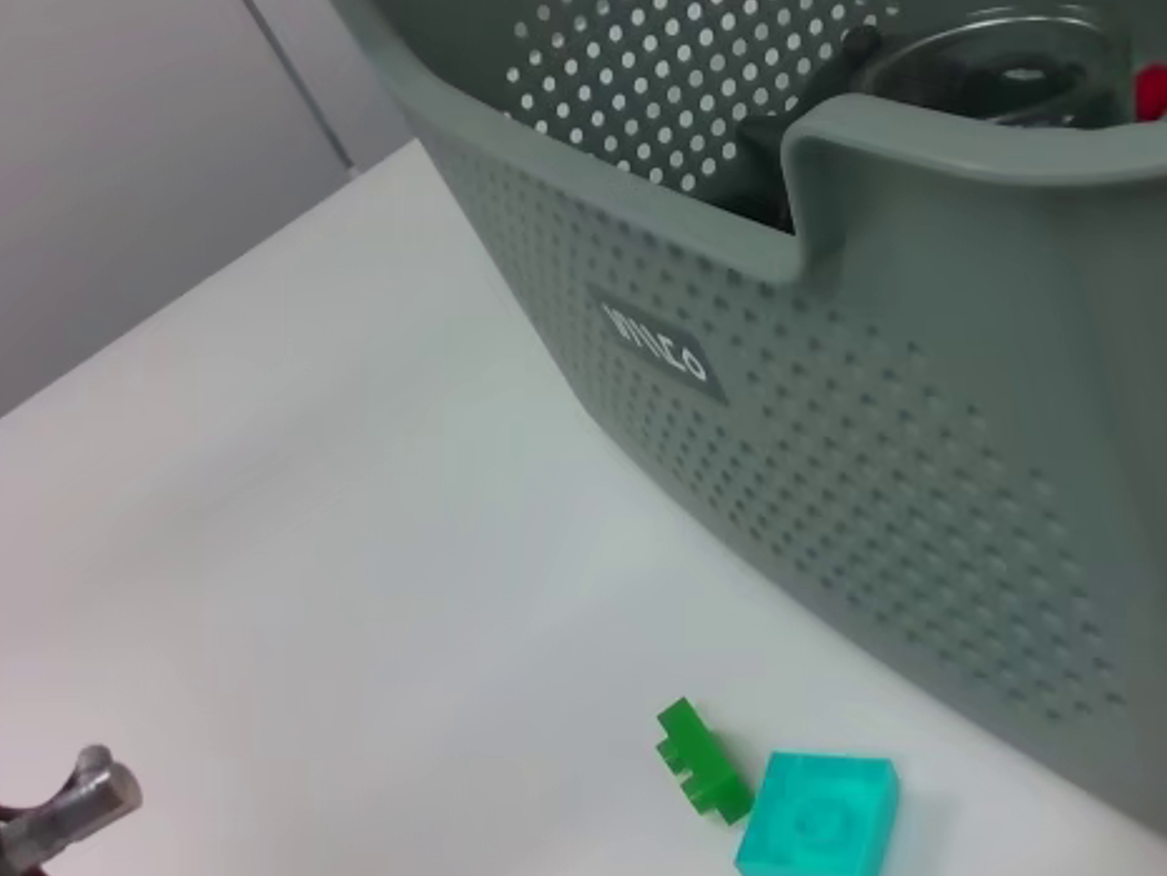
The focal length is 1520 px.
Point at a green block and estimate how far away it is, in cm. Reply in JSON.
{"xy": [688, 749], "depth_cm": 38.5}
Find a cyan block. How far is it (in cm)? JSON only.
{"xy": [816, 837], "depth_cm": 35.7}
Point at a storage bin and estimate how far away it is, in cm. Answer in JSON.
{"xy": [1100, 420], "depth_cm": 22.7}
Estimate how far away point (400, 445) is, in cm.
56.1
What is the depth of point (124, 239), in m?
0.827
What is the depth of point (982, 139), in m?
0.197
